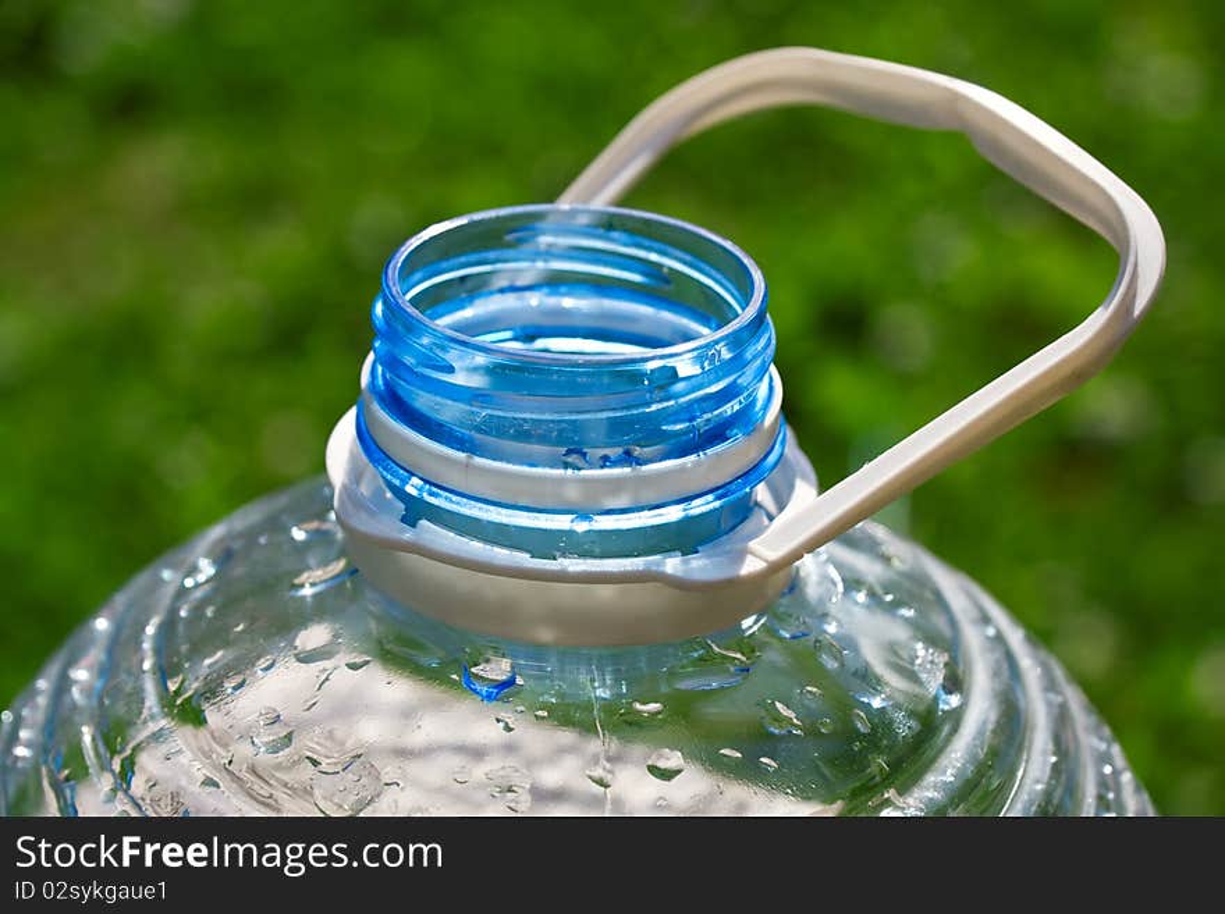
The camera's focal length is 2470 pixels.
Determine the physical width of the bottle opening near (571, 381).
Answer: 4.7 cm
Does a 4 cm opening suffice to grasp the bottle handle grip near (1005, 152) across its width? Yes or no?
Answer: no
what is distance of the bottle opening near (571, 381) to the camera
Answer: 28.1 cm
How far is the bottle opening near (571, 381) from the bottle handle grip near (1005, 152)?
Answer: 6.3 cm
